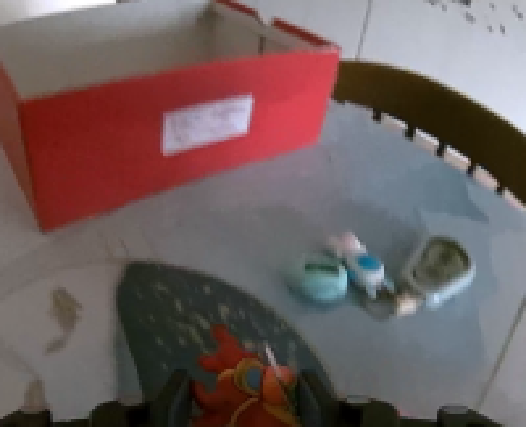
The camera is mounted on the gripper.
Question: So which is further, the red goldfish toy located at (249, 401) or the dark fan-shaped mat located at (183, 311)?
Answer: the dark fan-shaped mat

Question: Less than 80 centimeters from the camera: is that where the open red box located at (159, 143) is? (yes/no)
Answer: yes

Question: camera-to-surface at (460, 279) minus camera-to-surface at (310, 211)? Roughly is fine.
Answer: -6 centimeters

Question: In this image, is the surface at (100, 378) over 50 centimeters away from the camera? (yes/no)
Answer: no

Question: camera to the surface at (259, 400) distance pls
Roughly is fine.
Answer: 14 centimeters

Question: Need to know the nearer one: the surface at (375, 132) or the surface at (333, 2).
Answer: the surface at (375, 132)

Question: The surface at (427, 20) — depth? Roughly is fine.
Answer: 177 centimeters

